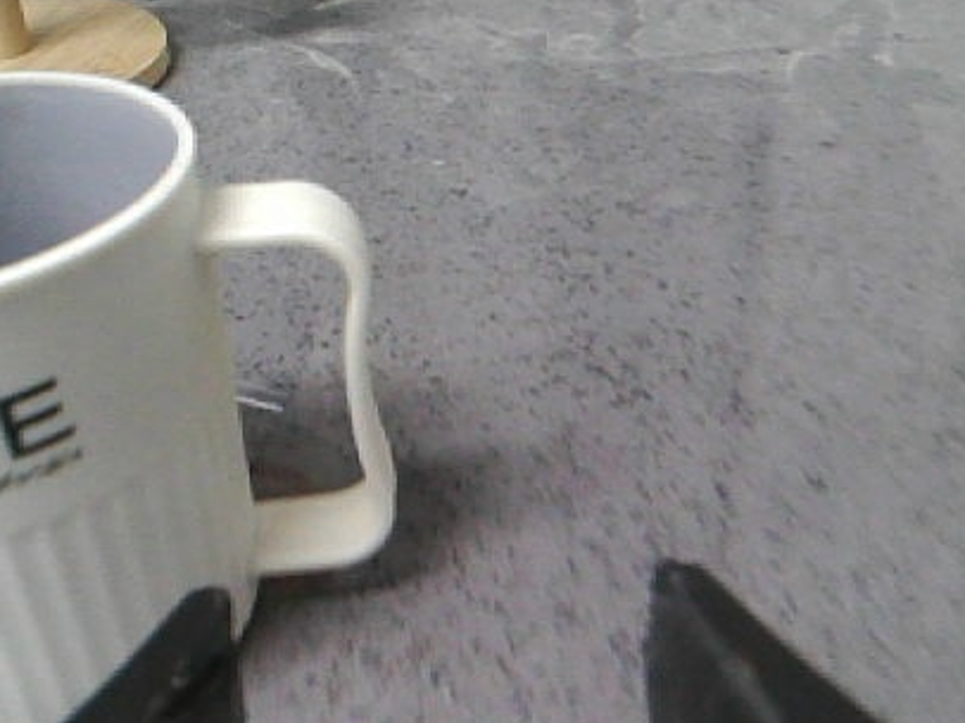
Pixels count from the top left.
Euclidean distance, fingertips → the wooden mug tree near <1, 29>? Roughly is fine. 38 cm.
